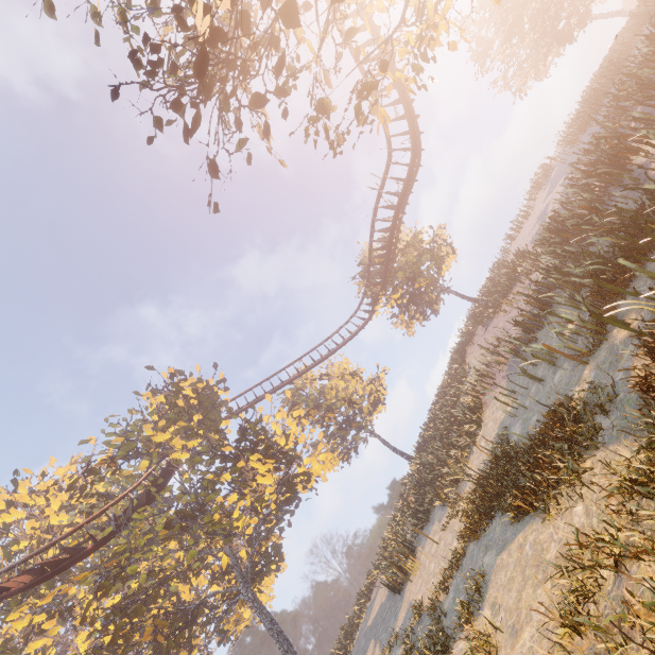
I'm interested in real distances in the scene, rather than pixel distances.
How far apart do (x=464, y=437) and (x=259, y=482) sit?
10.9 m

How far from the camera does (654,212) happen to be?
727 centimetres

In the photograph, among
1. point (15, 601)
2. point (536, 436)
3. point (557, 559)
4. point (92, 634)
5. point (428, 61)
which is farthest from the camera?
point (15, 601)

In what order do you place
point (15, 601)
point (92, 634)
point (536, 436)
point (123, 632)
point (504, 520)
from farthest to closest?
point (15, 601) > point (92, 634) > point (123, 632) > point (504, 520) > point (536, 436)

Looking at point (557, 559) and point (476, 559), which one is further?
point (476, 559)

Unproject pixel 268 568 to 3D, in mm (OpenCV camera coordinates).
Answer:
(-3998, 16177, 23062)

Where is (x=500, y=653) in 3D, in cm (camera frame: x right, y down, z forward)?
(288, 541, 573)

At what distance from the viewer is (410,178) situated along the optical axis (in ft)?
64.3

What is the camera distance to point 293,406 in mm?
34207

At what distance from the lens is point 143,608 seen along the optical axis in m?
16.4

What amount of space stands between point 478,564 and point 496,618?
245 cm

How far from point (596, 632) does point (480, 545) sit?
20.7ft

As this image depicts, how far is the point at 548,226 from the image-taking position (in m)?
15.6

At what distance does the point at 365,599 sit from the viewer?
1007 inches

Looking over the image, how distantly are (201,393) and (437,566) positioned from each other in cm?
1754

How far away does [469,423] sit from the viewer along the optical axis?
17068mm

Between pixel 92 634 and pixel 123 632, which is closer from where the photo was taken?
pixel 123 632

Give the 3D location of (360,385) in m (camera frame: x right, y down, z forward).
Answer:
(2.83, 5.01, 29.33)

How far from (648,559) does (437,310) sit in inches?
1196

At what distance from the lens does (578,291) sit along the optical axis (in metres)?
10.5

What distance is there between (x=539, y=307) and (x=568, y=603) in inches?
433

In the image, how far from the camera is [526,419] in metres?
10.3

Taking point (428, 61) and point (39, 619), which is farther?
point (39, 619)
